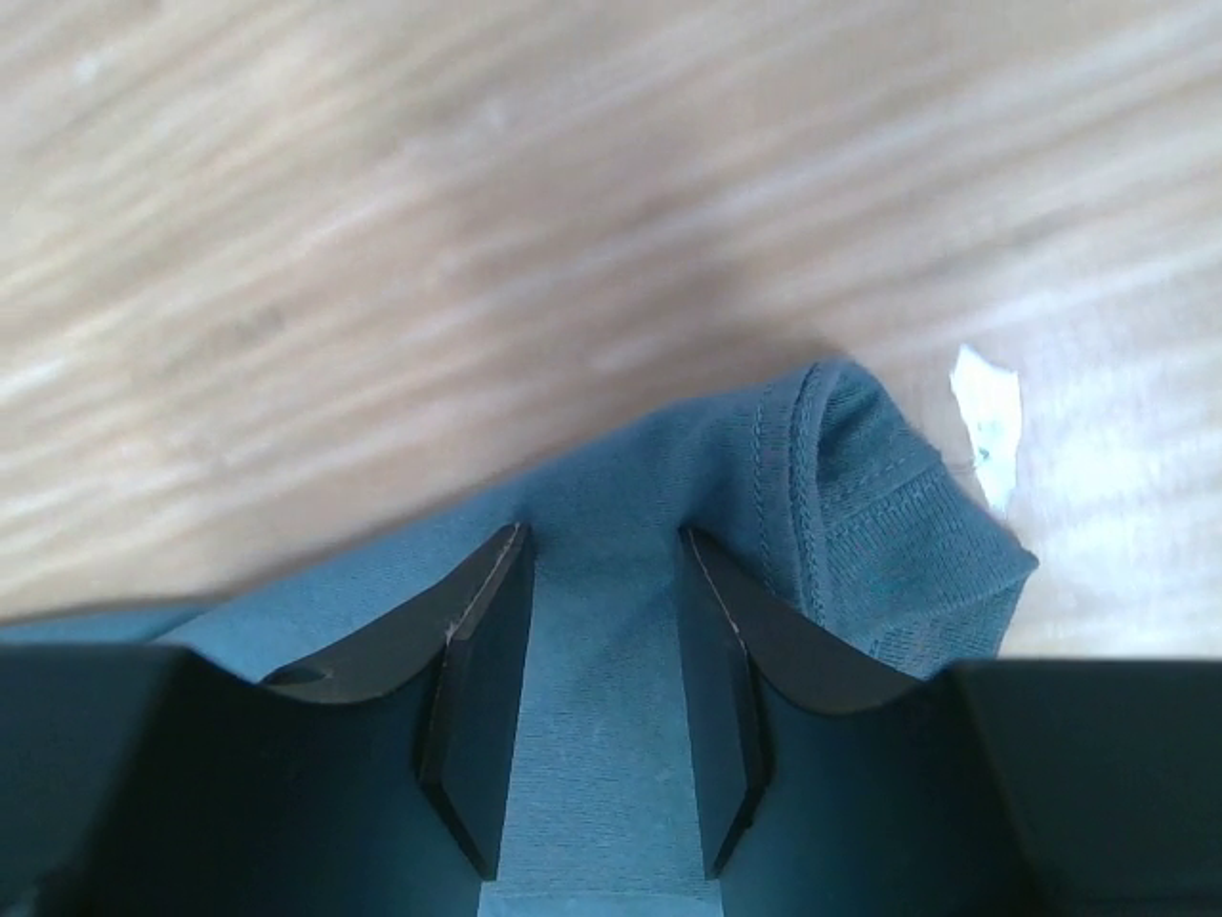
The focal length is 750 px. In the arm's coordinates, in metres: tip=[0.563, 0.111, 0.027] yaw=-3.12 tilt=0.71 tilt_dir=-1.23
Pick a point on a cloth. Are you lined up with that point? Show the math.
Cloth: pixel (804, 469)
Going straight down, the gripper lands at: (603, 543)
Error right in the picture ≈ 0.039 m
Error up in the picture ≈ 0.020 m
Picture right, in the arm's axes = (cos(yaw), sin(yaw)) = (cos(-3.12), sin(-3.12)) = (-1.000, -0.022)
Picture up, in the arm's axes = (-sin(yaw), cos(yaw)) = (0.022, -1.000)
Move = error right × picture right + error up × picture up = 0.039 × (-1.000, -0.022) + 0.020 × (0.022, -1.000) = (-0.039, -0.021) m
Goal = tip + move = (0.563, 0.111) + (-0.039, -0.021) = (0.524, 0.090) m
Length of the move = √((-0.039)² + (-0.021)²) = 0.044 m
Lined up (within 0.02 m)? 0.044 ≥ 0.02, so no
